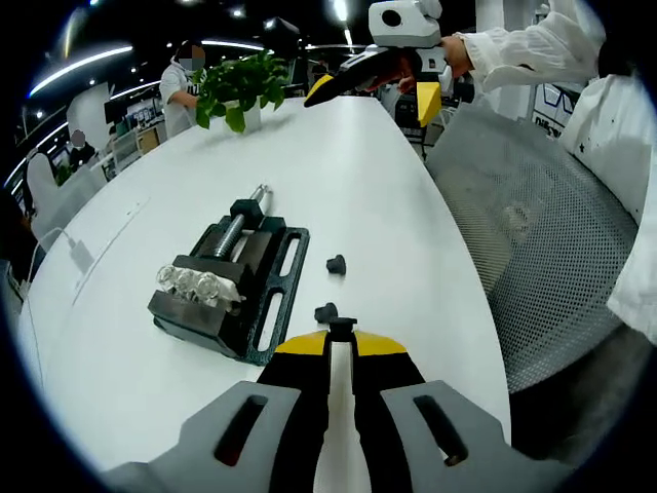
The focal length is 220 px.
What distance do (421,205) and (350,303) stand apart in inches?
7.37

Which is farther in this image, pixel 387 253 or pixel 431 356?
pixel 387 253

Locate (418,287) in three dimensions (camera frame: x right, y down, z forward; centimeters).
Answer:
(7.7, 4.4, 19.0)

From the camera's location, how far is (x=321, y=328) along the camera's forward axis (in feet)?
0.533

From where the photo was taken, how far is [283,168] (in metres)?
0.386

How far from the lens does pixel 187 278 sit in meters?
0.133

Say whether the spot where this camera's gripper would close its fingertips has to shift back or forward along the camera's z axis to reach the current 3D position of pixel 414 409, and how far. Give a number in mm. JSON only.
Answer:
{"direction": "back", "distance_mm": 71}

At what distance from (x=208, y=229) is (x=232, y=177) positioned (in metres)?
0.173

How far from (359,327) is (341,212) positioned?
157mm

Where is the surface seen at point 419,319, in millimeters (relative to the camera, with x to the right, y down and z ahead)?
(70, 67, 165)

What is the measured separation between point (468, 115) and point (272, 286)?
0.418 m

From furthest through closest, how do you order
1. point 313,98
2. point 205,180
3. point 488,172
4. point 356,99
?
point 356,99 > point 205,180 > point 488,172 > point 313,98

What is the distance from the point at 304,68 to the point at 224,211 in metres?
2.053

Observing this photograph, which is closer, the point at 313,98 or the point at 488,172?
the point at 313,98

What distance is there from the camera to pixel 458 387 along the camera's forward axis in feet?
0.383

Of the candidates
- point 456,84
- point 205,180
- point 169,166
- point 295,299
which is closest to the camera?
point 295,299

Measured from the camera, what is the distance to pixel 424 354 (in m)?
0.142

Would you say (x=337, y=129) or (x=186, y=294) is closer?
(x=186, y=294)

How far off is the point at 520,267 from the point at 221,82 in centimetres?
82.0

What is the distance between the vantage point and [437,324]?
0.161m

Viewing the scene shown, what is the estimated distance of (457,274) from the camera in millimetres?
199

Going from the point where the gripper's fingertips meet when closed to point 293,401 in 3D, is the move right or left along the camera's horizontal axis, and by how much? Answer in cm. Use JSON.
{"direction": "left", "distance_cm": 1.7}

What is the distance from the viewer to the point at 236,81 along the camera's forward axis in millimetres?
483

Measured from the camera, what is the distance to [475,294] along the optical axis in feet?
0.589

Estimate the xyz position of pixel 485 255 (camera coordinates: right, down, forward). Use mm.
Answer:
(181, 18, 221)

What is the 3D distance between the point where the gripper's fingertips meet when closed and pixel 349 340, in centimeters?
0.8

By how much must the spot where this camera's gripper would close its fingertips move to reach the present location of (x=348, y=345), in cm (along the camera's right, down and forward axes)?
(0.6, 2.1, 3.5)
